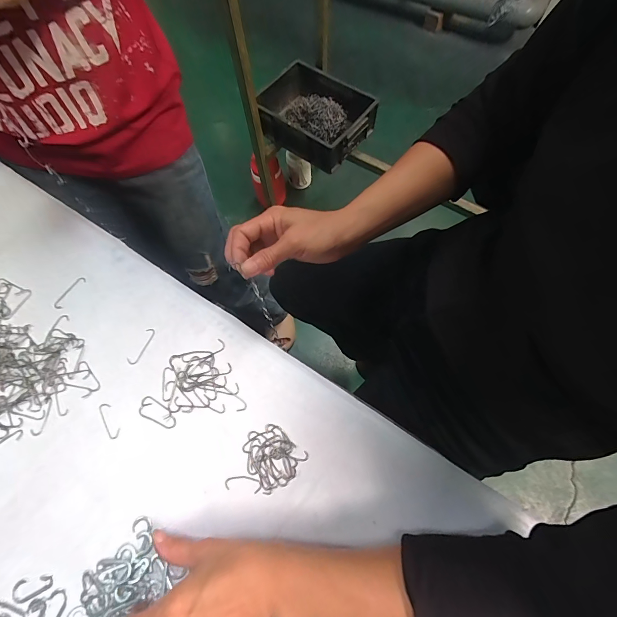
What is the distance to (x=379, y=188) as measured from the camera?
0.326m

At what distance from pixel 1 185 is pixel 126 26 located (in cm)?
28.7

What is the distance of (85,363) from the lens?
377 millimetres

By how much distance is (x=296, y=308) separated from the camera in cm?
71.6

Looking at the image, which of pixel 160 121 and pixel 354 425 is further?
pixel 160 121

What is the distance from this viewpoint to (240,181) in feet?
4.830

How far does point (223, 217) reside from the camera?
1.426m

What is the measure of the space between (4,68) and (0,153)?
210 millimetres

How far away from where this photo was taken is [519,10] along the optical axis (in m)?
1.654

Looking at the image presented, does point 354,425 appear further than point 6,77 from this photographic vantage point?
No

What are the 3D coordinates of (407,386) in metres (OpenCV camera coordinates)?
(0.127, 0.101, 0.420)

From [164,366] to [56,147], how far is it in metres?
0.383

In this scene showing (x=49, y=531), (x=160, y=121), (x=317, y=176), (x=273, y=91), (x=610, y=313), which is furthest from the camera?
(x=317, y=176)

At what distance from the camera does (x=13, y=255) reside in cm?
43.2

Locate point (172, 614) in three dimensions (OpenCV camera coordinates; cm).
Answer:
(-9.8, 22.0, 23.4)

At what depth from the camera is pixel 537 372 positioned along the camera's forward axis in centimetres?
30.6

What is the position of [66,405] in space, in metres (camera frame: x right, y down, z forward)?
(-0.266, 0.107, 0.359)

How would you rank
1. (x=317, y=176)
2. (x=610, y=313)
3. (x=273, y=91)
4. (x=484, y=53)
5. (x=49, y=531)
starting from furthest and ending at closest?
1. (x=484, y=53)
2. (x=317, y=176)
3. (x=273, y=91)
4. (x=49, y=531)
5. (x=610, y=313)

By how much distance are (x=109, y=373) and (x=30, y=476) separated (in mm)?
121

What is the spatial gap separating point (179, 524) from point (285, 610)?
131 mm

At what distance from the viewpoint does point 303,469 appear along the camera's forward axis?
32.8 cm

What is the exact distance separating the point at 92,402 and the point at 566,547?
0.437 m

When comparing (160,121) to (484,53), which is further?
(484,53)
